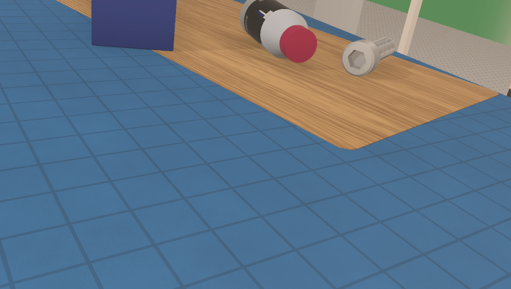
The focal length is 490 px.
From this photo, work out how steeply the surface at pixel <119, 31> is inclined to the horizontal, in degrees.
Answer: 90 degrees
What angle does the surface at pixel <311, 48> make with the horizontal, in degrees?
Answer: 90 degrees
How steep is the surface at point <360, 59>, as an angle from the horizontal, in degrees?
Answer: 90 degrees
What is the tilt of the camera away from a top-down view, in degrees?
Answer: 64 degrees
